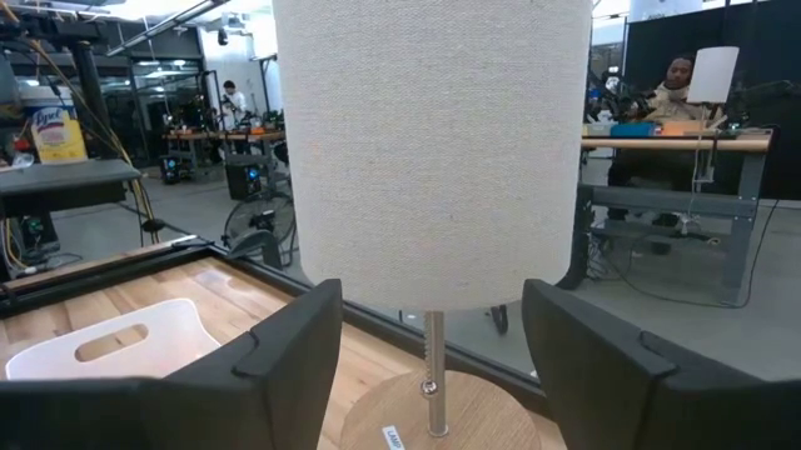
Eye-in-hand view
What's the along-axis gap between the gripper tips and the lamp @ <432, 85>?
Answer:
8.5 centimeters
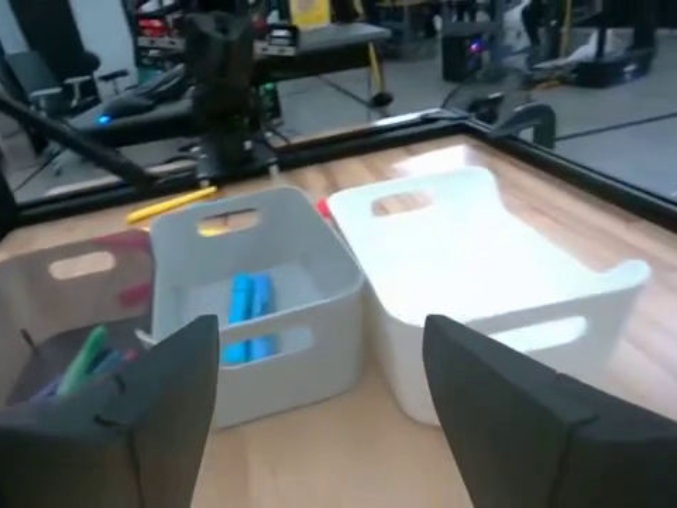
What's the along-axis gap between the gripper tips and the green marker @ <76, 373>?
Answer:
18.1 centimeters
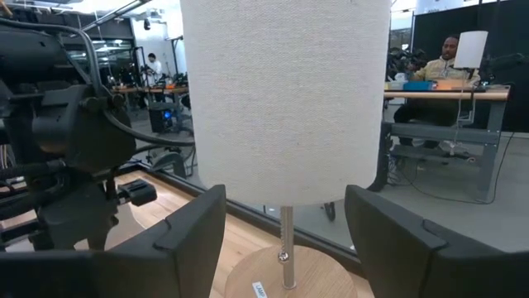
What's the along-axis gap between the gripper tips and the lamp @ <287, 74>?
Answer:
8.5 centimeters
